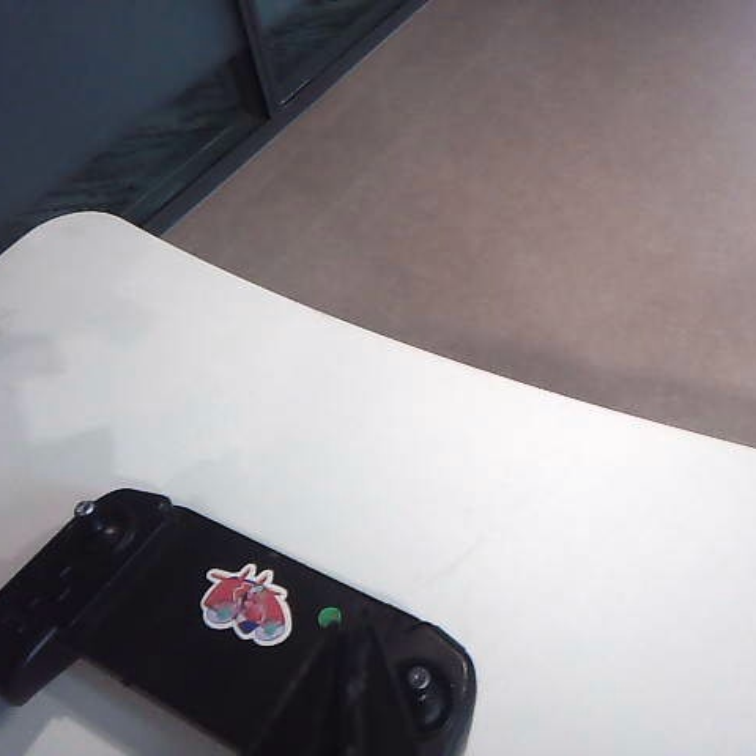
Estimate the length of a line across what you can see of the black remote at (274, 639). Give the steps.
Real span ≈ 21.9 cm
Edge pixels: (3, 588), (474, 677)
Span in the image = √((474 − 3)² + (677 − 588)²) = 479 px
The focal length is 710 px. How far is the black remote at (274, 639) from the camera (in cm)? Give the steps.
Depth = focal length × real span / span in the image = 710 × 21.9 / 479 = 32.5 cm
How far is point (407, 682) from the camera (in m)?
0.296
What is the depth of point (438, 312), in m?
1.525
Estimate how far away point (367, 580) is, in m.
0.362
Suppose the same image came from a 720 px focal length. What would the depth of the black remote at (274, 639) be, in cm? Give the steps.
Depth = focal length × real span / span in the image = 720 × 21.9 / 479 = 32.9 cm
